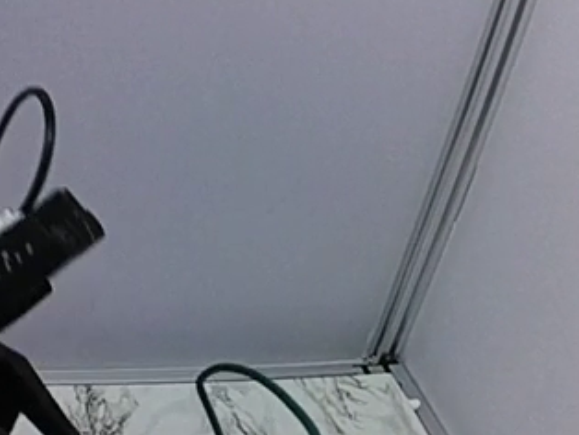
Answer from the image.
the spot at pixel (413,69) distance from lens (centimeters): 63
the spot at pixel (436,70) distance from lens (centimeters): 64
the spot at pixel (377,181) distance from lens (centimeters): 69
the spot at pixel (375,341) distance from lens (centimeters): 80
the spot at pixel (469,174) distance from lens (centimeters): 68
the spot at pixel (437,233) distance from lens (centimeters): 72
